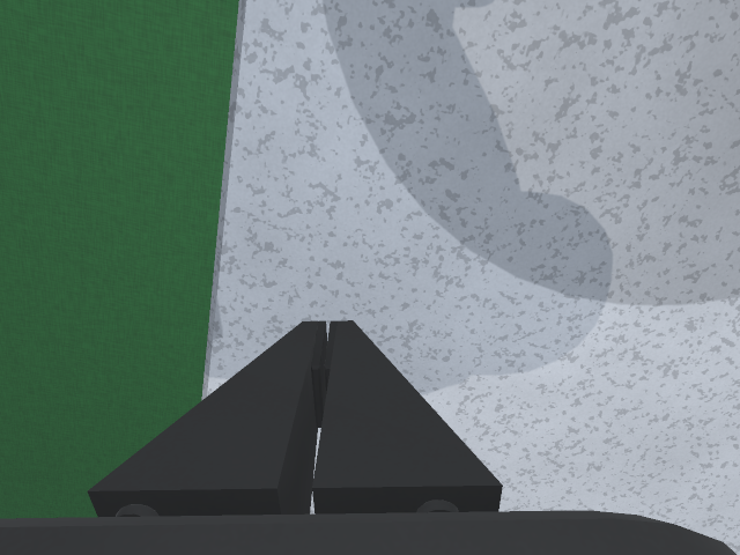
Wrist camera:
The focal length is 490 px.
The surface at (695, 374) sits 15.1cm from the camera.
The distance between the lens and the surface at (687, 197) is 12.3cm.
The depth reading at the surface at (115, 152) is 84.3cm.
